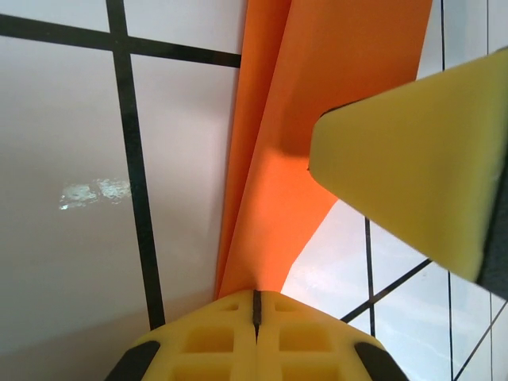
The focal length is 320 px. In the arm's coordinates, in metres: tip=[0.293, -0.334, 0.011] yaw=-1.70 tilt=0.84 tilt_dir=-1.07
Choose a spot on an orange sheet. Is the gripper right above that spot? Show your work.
Orange sheet: pixel (348, 51)
Going straight down, the gripper lands at: (247, 302)
Error right in the image ≈ 0.014 m
Error up in the image ≈ 0.073 m
Image right, in the arm's axes = (cos(yaw), sin(yaw)) = (cos(-1.70), sin(-1.70)) = (-0.129, -0.992)
Image up, in the arm's axes = (-sin(yaw), cos(yaw)) = (0.992, -0.129)
Move = error right × image right + error up × image up = 0.014 × (-0.129, -0.992) + 0.073 × (0.992, -0.129) = (0.071, -0.023) m
Target = tip + move = (0.293, -0.334) + (0.071, -0.023) = (0.364, -0.357) m
Length of the move = √(0.071² + (-0.023)²) = 0.075 m
Lined up (within 0.02 m)? 0.075 ≥ 0.02, so no
